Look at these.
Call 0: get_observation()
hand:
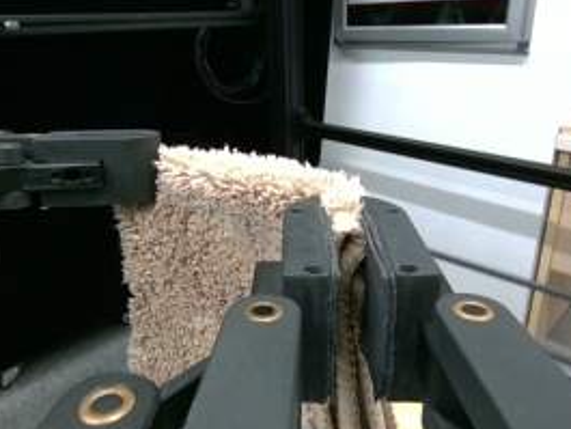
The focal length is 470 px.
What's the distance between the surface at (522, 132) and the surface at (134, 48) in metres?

approx. 1.05 meters

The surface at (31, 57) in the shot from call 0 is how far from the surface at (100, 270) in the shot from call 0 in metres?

approx. 0.72 meters

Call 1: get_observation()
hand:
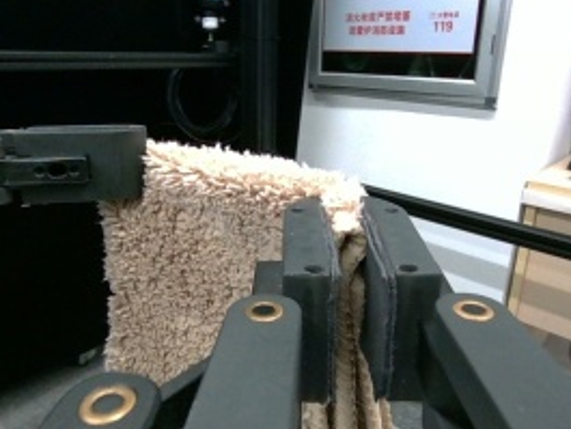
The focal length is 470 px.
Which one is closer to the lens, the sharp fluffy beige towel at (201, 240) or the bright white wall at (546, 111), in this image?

the sharp fluffy beige towel

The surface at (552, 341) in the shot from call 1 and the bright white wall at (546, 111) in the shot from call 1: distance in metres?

approx. 0.96 meters

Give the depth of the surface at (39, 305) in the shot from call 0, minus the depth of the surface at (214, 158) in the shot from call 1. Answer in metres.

1.28 meters

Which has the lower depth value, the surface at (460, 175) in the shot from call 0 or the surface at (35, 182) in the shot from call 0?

the surface at (35, 182) in the shot from call 0

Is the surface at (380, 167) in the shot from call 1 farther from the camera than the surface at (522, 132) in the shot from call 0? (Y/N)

Y

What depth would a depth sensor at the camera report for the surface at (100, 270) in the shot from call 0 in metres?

approx. 1.55 meters

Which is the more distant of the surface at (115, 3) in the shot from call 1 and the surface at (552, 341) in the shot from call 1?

the surface at (552, 341) in the shot from call 1

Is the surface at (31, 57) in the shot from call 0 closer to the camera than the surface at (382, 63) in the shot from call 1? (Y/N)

Y

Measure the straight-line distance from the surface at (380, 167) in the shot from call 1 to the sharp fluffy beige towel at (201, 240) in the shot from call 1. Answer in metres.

approx. 1.33 meters

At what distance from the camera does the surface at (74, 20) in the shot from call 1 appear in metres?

approx. 1.13 meters

